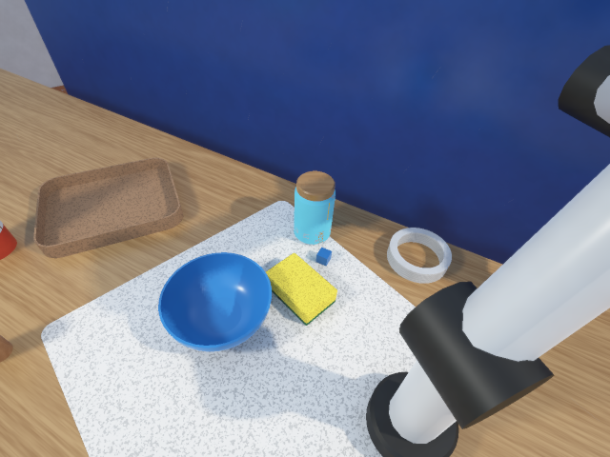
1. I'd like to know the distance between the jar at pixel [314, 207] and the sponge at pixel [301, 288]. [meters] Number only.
0.125
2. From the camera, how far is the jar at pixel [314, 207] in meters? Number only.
0.537
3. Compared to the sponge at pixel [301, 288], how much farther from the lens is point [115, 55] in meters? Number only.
0.565
